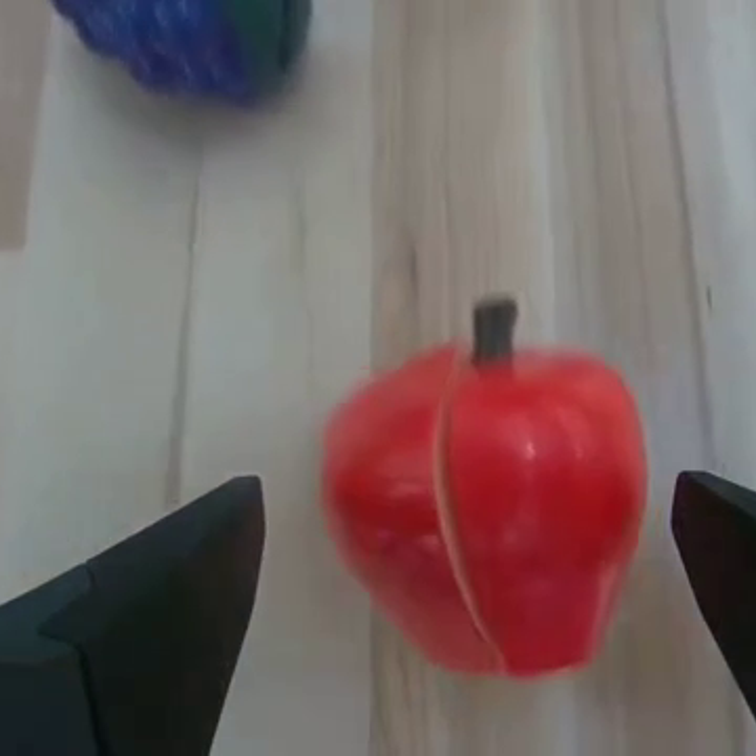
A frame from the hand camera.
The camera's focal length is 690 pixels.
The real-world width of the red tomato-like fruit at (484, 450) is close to 56 mm.
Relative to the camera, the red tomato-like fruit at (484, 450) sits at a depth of 105 mm.
